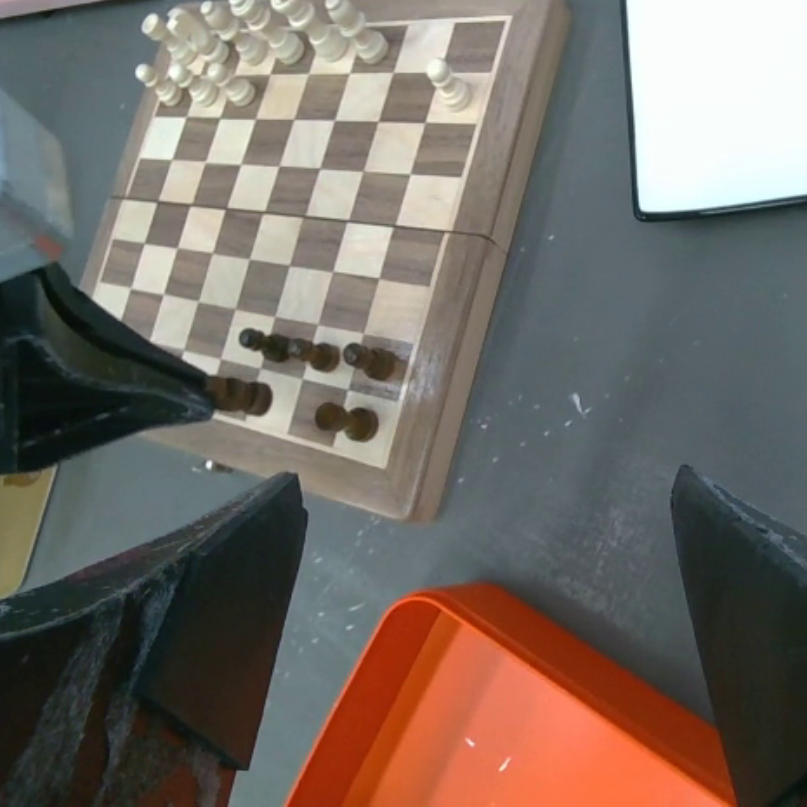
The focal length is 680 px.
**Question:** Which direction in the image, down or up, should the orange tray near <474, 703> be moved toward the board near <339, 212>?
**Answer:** Up.

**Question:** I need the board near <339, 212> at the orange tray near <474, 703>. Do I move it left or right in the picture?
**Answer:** Right.

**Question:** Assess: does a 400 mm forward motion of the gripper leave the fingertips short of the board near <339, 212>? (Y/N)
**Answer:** N.

